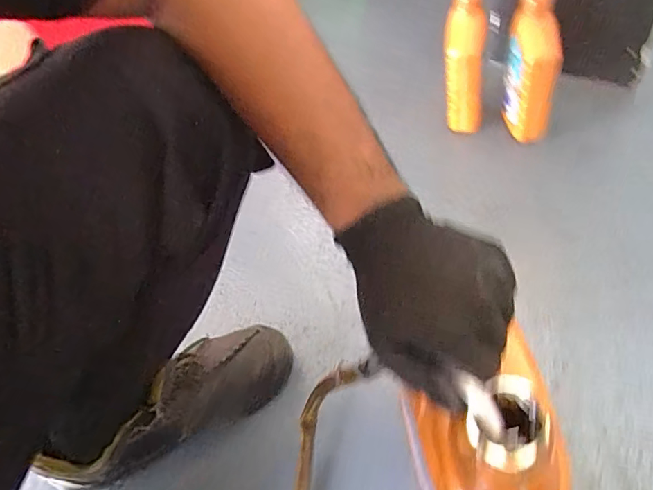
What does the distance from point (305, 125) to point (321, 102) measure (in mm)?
17

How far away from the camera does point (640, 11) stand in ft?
2.965

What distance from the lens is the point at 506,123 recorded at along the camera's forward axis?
32.77 inches

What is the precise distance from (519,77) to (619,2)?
17.00 inches

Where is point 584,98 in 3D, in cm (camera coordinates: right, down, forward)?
(54.8, -31.3, 90.2)

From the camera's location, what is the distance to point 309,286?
69.4 centimetres

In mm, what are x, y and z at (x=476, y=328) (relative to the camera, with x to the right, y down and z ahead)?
(87, 49, 259)

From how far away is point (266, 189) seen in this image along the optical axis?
80.7 centimetres

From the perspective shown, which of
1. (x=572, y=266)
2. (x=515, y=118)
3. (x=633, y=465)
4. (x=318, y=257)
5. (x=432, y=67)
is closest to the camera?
(x=633, y=465)

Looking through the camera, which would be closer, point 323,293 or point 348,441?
point 348,441

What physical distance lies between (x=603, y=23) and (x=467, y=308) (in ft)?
3.426

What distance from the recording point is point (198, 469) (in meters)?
0.573

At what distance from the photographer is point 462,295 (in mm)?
264

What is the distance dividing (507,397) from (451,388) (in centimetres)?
3.6

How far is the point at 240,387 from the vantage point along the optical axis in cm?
56.4

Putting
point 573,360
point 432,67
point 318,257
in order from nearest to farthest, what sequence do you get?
point 573,360 → point 318,257 → point 432,67

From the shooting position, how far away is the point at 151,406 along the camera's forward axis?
1.630 ft

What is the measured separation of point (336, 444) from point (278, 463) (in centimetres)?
8.2

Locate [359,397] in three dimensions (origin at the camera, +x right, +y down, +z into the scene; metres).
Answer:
(0.039, 0.175, 0.531)

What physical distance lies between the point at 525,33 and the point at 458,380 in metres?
0.674

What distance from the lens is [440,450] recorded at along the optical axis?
0.305 metres

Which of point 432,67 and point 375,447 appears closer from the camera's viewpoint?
point 375,447

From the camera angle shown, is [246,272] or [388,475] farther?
[246,272]
